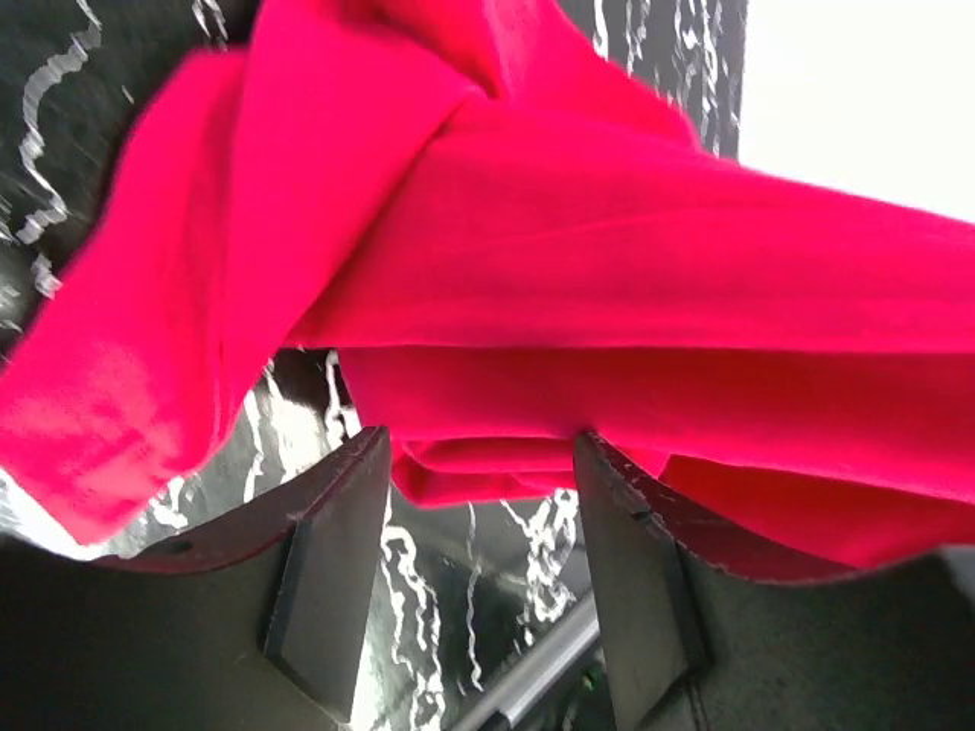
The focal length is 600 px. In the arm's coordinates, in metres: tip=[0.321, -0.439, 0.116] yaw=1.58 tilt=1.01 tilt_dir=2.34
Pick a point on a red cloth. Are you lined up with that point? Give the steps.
Red cloth: pixel (421, 186)
Going straight down, the gripper lands at: (384, 415)
Error right in the picture: about 0.019 m
Error up in the picture: about 0.065 m
Picture right, in the arm's axes = (cos(yaw), sin(yaw)) = (cos(1.58), sin(1.58)) = (-0.009, 1.000)
Picture up, in the arm's axes = (-sin(yaw), cos(yaw)) = (-1.000, -0.009)
Move = error right * picture right + error up * picture up = 0.019 * (-0.009, 1.000) + 0.065 * (-1.000, -0.009) = (-0.065, 0.018) m
Goal = tip + move = (0.321, -0.439) + (-0.065, 0.018) = (0.256, -0.421) m
Length of the move = sqrt((-0.065)^2 + 0.018^2) = 0.067 m
Lined up (within 0.02 m)? 0.067 >= 0.02, so no
